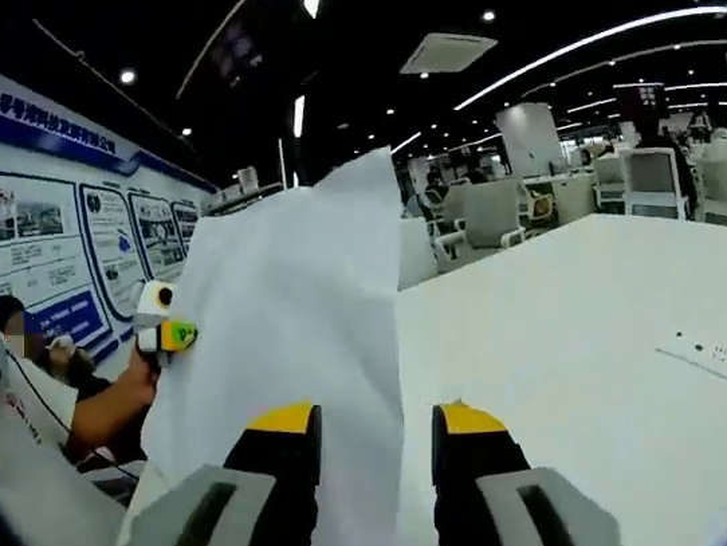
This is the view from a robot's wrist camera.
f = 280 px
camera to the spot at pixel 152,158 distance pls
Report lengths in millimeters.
2496 millimeters
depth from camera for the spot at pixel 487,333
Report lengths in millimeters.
317 millimeters
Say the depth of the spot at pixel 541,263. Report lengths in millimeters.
467 millimeters
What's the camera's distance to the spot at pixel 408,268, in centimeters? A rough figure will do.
204 centimeters
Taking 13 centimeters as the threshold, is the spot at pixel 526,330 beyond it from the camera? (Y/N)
Y
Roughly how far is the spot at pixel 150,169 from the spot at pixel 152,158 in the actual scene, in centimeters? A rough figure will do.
17 centimeters
